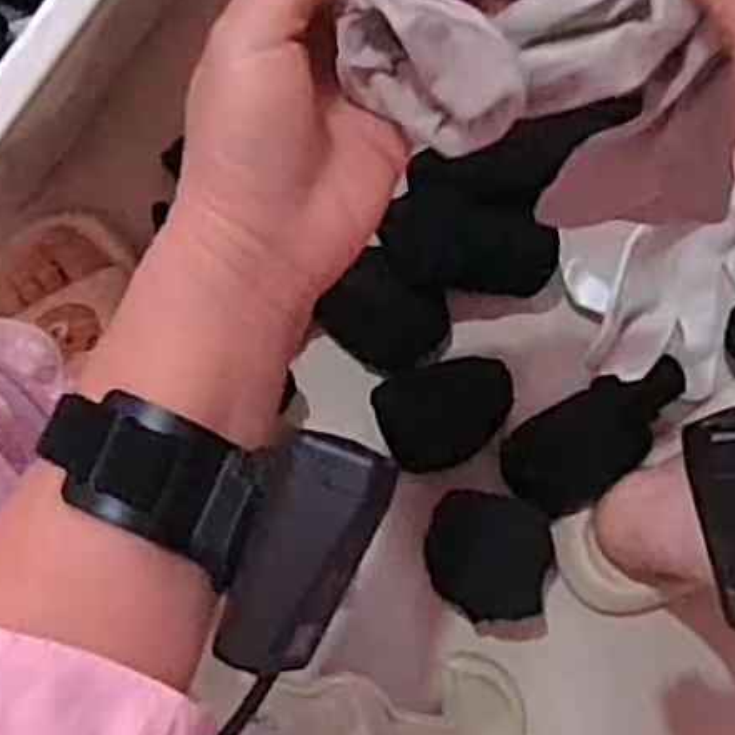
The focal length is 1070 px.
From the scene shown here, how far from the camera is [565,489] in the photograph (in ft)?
2.387

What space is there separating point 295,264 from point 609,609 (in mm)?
473

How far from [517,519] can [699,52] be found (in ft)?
1.436

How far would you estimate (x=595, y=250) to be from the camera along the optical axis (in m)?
0.746

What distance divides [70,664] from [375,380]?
1.440 feet

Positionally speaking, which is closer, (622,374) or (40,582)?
(40,582)

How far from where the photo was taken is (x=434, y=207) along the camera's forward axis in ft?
2.266

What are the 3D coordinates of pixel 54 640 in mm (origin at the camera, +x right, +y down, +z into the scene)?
(-85, 74, 288)

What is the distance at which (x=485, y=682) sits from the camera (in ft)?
2.385

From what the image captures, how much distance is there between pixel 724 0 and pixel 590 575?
19.11 inches

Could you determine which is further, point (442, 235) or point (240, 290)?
point (442, 235)

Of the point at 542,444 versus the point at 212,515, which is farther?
the point at 542,444

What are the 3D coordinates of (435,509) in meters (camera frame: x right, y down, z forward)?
(0.044, 0.093, 0.722)

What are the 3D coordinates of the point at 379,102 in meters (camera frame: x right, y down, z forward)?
(0.004, -0.089, 0.359)

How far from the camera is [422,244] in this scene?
0.697m

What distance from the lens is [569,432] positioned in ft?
2.389

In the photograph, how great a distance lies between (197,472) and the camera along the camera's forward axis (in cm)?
31.1

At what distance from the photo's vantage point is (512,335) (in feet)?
2.399

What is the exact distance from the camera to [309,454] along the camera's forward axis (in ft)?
1.011

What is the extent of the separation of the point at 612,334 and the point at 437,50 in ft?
1.380

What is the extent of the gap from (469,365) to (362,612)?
0.180 meters
